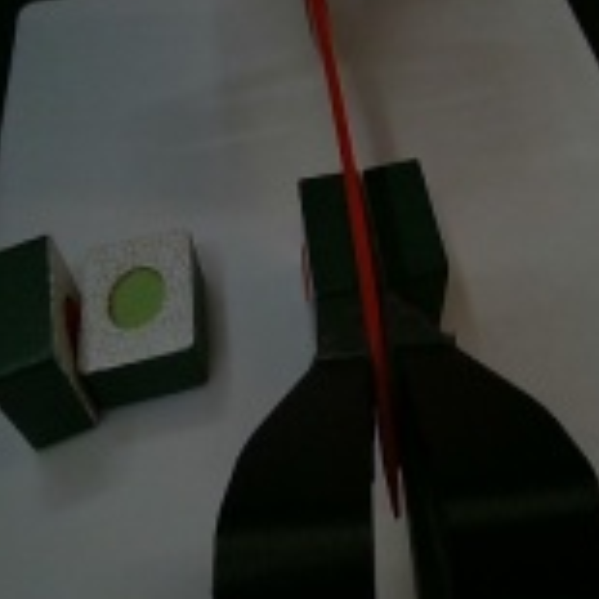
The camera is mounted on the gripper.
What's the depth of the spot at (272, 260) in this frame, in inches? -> 9.4 in from the camera.
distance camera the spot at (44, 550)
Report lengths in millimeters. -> 203 mm.
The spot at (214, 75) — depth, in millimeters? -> The camera is 281 mm from the spot at (214, 75).
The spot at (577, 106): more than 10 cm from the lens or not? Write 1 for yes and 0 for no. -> 1
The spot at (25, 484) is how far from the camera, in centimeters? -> Around 21.2 cm.
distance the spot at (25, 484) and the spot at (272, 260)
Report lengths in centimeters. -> ~10.3 cm
